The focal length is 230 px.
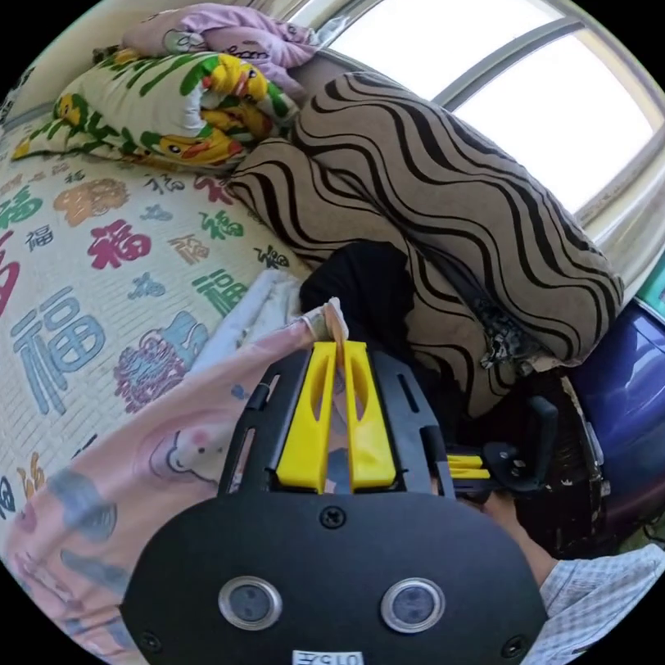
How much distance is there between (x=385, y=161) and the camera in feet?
1.173

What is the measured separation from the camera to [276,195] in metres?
0.428

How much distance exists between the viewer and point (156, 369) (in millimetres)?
208

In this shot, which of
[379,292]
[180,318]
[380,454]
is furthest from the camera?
[379,292]

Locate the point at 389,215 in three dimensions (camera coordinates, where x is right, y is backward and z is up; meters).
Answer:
(0.110, -0.407, 0.228)

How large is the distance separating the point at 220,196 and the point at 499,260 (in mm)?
587

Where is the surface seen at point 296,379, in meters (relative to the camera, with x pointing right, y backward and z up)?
(-0.015, -0.093, -0.019)

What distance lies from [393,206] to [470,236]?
154 mm

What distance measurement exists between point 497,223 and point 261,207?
472 millimetres

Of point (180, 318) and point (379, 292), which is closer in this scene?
point (180, 318)

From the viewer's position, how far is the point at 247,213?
452mm

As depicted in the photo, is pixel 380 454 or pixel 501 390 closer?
pixel 380 454

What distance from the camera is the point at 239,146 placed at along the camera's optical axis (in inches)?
16.82

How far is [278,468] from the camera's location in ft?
0.202

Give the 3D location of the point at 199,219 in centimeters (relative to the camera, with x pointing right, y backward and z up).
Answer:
(-24.8, -35.7, 21.0)

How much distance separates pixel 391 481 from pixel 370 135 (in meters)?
0.523

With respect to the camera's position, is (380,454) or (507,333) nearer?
(380,454)

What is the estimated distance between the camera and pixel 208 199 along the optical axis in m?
0.398

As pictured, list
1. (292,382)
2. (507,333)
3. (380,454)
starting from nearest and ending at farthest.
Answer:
(380,454) < (292,382) < (507,333)

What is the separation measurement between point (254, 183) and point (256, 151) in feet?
0.302

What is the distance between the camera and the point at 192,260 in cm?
30.8

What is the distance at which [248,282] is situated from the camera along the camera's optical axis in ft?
1.170

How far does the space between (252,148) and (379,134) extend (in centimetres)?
32.9
